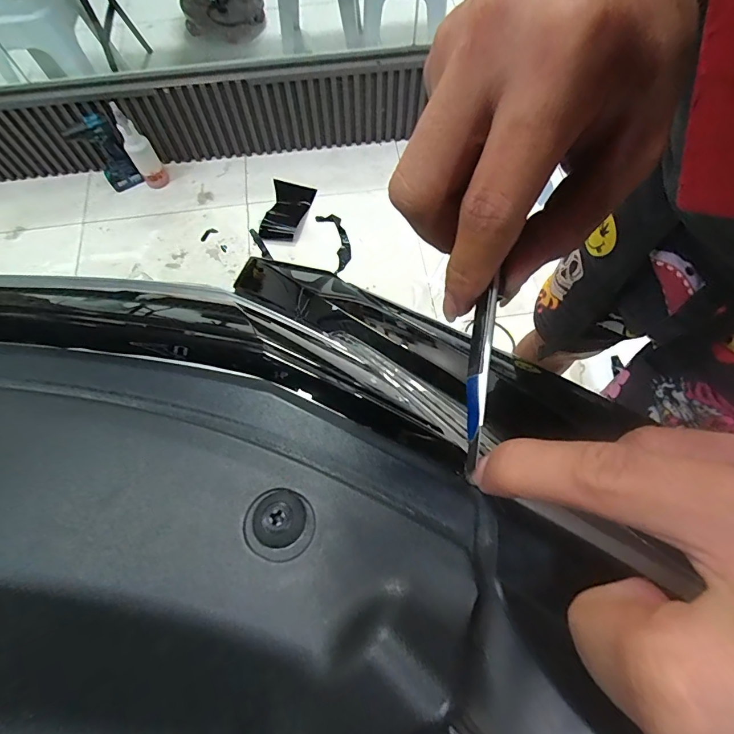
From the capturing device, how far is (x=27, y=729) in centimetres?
13.2

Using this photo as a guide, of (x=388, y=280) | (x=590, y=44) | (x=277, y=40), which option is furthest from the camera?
(x=277, y=40)

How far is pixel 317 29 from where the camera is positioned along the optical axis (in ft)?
6.463

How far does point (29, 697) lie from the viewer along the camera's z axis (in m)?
0.134

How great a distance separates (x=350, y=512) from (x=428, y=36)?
1792 millimetres

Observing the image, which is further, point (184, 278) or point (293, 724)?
point (184, 278)

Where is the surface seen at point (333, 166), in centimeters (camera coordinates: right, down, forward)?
(-13.2, -78.3, 160.6)

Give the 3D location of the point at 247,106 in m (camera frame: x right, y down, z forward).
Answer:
(-0.420, -0.914, 1.445)

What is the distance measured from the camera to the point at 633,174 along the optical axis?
0.468 feet

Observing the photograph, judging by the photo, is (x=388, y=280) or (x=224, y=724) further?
(x=388, y=280)

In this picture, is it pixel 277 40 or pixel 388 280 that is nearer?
pixel 388 280

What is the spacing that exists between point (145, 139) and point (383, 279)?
950 millimetres

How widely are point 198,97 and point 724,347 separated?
62.79 inches

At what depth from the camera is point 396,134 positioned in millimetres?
1597

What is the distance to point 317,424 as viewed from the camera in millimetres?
158

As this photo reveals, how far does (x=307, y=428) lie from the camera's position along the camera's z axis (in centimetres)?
15.6

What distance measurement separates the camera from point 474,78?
12.1 cm

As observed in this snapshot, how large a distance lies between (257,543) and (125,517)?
4.7 cm

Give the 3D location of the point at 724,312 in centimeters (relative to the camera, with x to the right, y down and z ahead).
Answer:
(33.3, -5.1, 38.5)

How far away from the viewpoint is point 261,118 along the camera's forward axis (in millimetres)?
1492

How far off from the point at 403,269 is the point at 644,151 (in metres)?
1.305

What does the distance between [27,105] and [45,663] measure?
1.820 meters

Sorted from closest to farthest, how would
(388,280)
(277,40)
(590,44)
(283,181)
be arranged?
(590,44)
(388,280)
(283,181)
(277,40)
